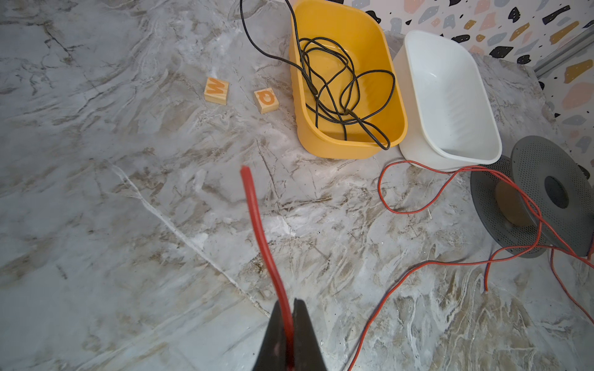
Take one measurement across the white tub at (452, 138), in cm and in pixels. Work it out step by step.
Actual size ≈ 24.9 cm
Opposite edges: (442, 37), (452, 170)
Apparent size = √((452 - 442)² + (170 - 37)²) = 133 px
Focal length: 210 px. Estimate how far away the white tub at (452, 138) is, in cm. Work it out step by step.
Depth = focal length × actual size / apparent size = 210 × 24.9 / 133 = 39.3 cm
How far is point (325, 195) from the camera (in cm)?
31.2
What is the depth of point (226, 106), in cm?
31.1
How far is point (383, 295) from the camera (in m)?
0.293
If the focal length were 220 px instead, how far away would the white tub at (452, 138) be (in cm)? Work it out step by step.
Depth = focal length × actual size / apparent size = 220 × 24.9 / 133 = 41.2 cm
